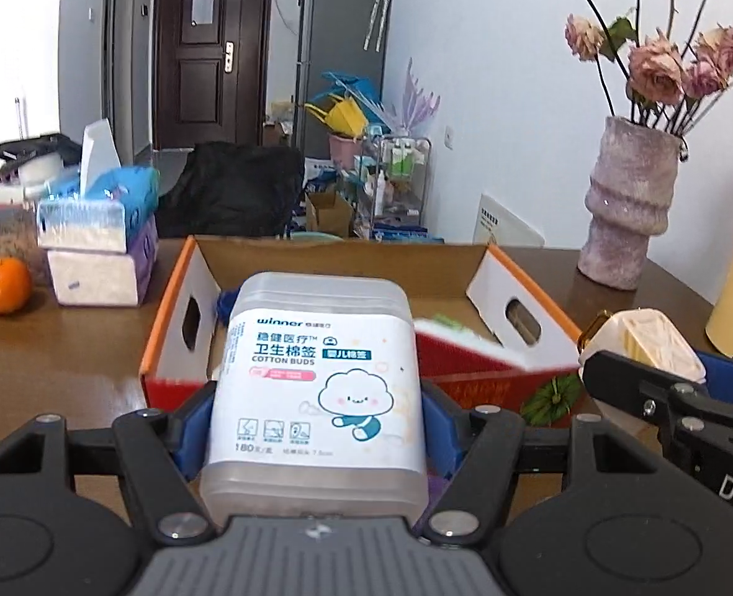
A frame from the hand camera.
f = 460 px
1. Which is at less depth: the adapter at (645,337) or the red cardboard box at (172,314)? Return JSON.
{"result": "adapter"}
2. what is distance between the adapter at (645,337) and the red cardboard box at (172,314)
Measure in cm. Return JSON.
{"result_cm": 31}
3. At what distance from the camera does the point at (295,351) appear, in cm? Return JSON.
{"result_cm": 13}
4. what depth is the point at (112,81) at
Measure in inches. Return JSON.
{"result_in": 119}
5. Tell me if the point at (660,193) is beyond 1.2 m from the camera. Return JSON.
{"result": false}
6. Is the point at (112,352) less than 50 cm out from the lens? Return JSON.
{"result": true}
